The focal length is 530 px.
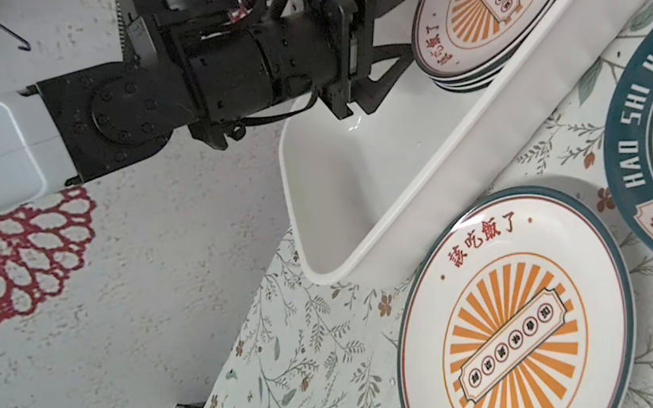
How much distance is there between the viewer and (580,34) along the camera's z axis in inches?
12.12

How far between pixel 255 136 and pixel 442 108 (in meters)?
0.29

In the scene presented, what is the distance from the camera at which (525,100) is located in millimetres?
328

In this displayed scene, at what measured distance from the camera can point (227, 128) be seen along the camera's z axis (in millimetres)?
396

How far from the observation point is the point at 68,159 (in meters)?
0.34

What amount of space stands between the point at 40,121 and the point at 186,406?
0.47 metres

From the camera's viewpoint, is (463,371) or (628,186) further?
(463,371)

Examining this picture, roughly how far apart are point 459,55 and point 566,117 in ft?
0.38

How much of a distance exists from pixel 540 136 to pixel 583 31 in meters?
0.08

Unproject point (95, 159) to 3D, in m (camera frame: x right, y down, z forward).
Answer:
(-0.128, -0.025, 0.341)

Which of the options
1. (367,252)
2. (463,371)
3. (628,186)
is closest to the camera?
(628,186)

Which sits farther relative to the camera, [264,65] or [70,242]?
[70,242]

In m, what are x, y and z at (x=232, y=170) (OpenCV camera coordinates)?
(-0.105, -0.039, 0.681)

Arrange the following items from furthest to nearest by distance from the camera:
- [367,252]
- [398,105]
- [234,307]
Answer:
[234,307] → [398,105] → [367,252]

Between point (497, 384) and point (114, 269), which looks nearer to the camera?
point (497, 384)

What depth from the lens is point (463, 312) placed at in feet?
1.18

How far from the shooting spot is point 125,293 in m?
0.66

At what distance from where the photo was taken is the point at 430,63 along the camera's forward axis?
0.45m

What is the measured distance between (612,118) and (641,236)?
77 mm

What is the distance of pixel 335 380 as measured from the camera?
46.4cm

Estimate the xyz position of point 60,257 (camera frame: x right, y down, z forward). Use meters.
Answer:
(-0.269, 0.052, 0.629)

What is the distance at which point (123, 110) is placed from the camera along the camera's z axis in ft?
1.12

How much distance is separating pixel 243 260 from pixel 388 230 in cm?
38.1
